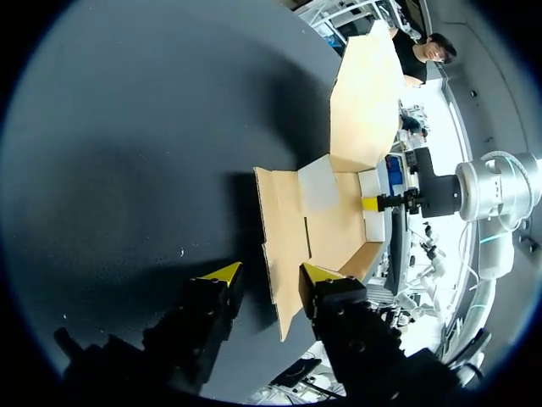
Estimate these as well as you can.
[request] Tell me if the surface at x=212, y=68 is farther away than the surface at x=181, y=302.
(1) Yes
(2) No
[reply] 1
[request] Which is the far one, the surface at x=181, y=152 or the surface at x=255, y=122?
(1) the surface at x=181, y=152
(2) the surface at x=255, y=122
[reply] 2
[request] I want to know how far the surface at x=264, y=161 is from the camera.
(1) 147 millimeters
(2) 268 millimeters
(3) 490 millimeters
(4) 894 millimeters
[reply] 1
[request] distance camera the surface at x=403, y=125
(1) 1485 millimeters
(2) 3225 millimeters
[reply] 2
